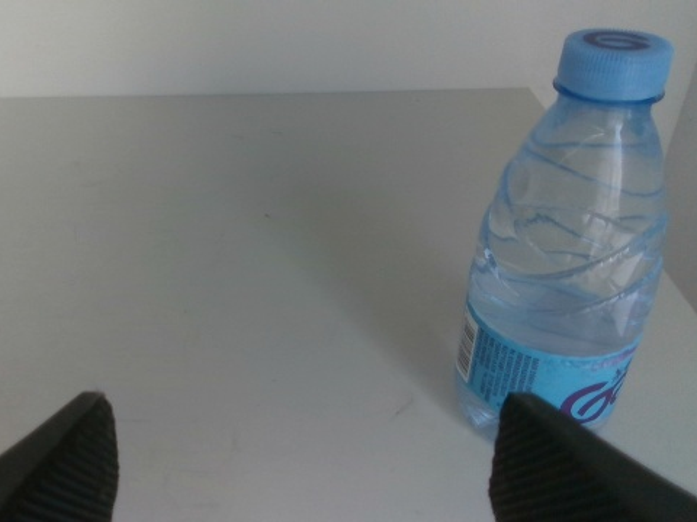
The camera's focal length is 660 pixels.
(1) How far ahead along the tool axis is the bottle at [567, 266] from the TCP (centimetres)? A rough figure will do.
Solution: 11 cm
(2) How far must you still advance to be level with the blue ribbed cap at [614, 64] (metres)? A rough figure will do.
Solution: 0.10 m
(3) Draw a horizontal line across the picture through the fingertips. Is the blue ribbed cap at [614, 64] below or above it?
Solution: above
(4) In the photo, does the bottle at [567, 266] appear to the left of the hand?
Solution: no
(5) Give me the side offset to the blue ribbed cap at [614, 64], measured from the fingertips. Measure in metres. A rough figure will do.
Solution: right by 0.09 m
